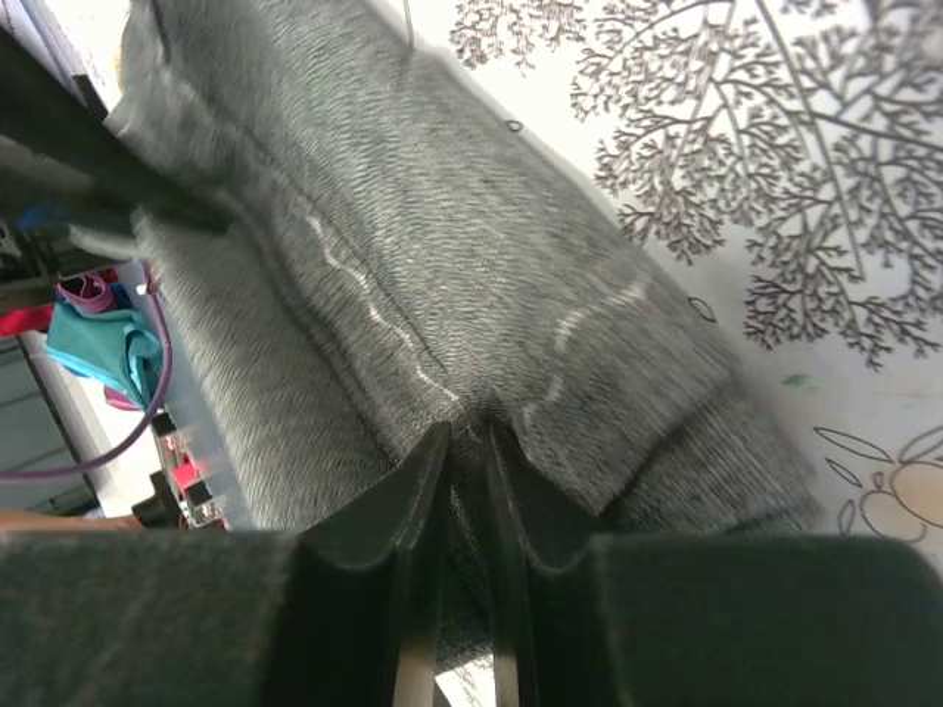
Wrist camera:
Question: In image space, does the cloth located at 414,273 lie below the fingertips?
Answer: No.

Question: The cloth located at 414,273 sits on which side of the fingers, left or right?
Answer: That's left.

